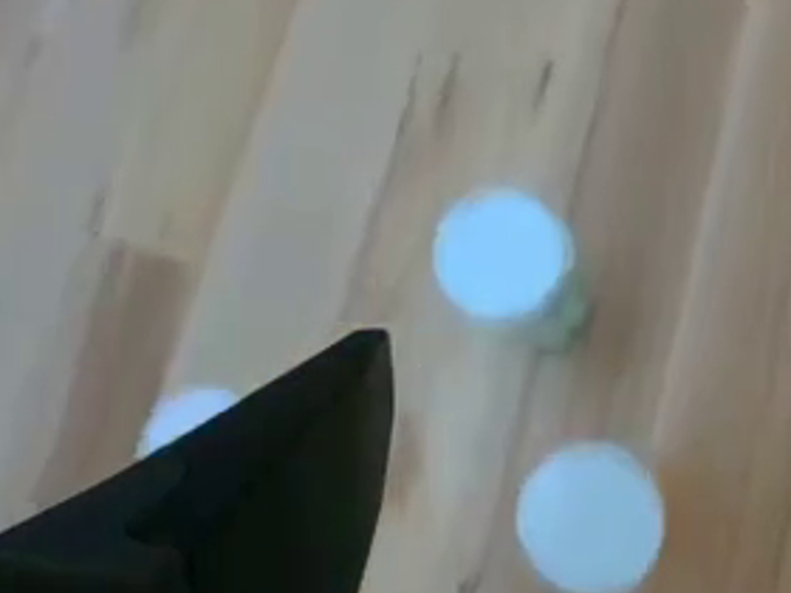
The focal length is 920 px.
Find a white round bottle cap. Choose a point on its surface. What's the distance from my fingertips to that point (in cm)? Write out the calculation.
Where the fingertips would meet: pixel (604, 367), depth: about 11.0 cm
White round bottle cap: pixel (589, 498), depth: about 16.4 cm
Ahead = object depth - fingertip depth = 16.4 - 11.0 = 5.4 cm
Right of the fingertips: about 0.2 cm
Down from the fingertips: about 3.3 cm
Total distance = sqrt(ahead^2 + right^2 + down^2) = sqrt(5.4^2 + 0.2^2 + 3.3^2) = 6.3 cm
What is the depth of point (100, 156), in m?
0.277
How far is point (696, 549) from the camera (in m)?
0.215
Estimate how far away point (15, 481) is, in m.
0.251
